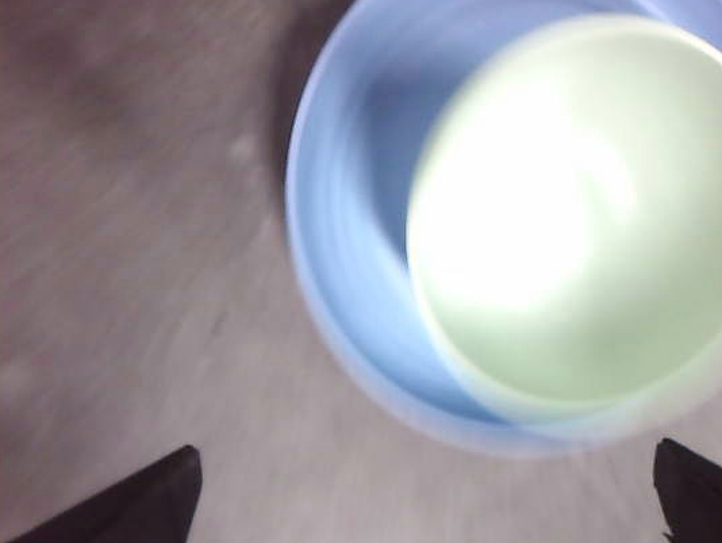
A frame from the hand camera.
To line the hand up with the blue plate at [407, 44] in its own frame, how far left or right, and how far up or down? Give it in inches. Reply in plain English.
The in-plane displacement from the gripper axis to the blue plate at [407, 44] amounts to 0.4 inches left and 3.3 inches up.
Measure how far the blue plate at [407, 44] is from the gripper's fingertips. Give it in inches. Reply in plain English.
Straight-line range from the fingertips to the blue plate at [407, 44]: 6.6 inches.
